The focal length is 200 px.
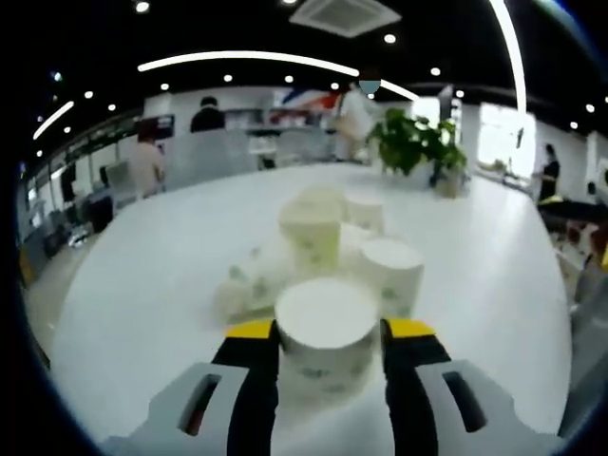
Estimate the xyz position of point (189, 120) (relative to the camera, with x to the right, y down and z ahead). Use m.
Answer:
(-3.105, -2.609, 3.312)

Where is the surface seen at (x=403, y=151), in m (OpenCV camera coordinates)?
(0.265, -0.279, 0.609)

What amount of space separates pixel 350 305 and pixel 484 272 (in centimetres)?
28.0

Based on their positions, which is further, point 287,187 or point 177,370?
point 287,187

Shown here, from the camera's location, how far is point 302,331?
84mm

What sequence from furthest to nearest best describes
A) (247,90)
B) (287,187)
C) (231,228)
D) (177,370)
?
(247,90) → (287,187) → (231,228) → (177,370)

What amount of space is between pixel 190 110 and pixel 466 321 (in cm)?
534.4

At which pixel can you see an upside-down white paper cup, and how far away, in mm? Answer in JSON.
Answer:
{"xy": [326, 328], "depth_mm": 86}

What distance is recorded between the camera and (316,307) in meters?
0.10

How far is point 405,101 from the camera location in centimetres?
475.7

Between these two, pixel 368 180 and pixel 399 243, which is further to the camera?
pixel 368 180

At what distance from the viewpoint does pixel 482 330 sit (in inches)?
6.02

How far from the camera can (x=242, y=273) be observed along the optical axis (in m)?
0.17

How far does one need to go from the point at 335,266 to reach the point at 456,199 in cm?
63.8

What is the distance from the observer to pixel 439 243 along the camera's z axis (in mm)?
327

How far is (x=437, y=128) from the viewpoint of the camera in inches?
21.90

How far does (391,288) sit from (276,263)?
0.10 meters

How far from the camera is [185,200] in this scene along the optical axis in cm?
55.5
